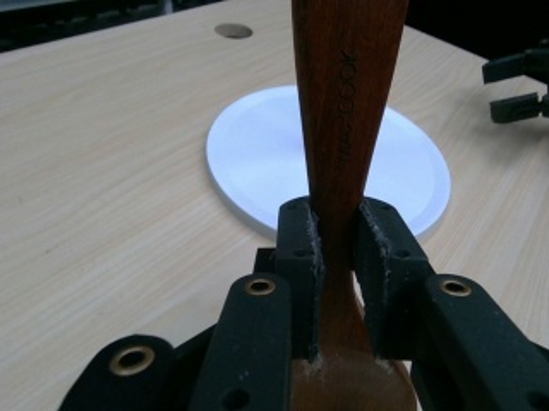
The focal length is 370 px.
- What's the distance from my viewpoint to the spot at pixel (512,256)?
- 27.0 cm
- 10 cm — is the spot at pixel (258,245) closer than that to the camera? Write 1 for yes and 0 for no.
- 0
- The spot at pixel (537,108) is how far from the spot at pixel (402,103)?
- 13.5 cm
